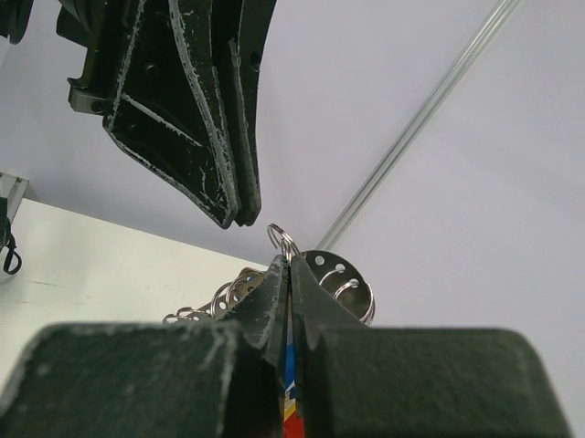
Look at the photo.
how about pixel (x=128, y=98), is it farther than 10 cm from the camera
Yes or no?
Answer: yes
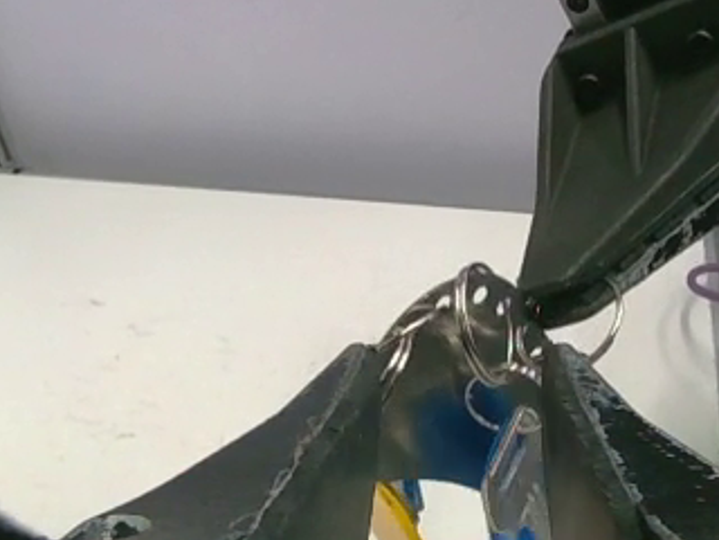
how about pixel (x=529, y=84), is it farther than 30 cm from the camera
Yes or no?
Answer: yes
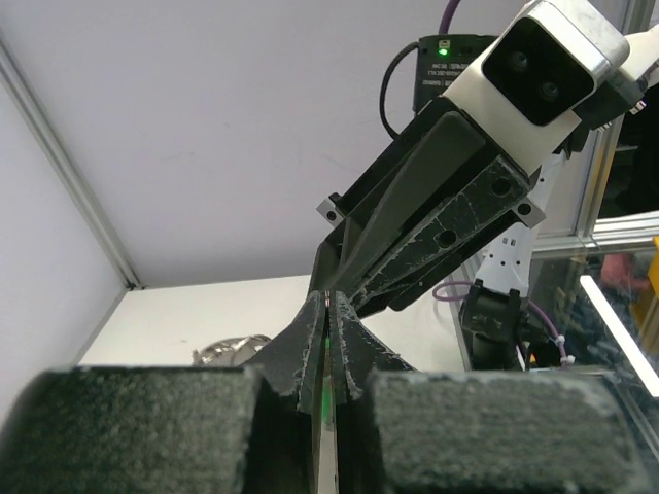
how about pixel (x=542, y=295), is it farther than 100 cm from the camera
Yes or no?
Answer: no
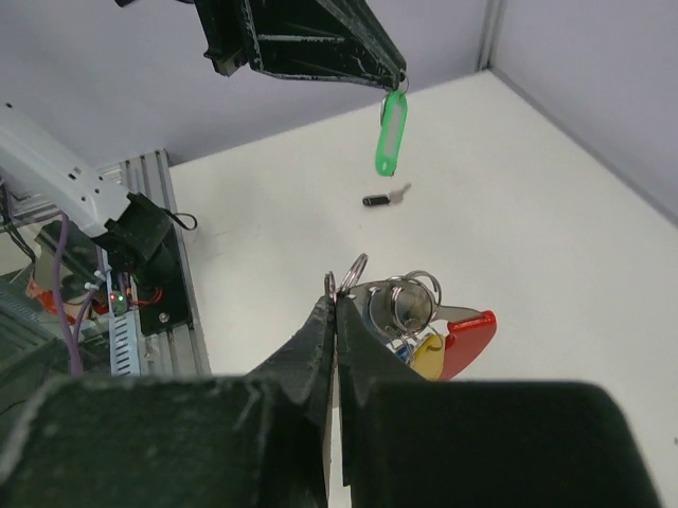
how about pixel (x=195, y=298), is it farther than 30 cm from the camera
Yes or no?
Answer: yes
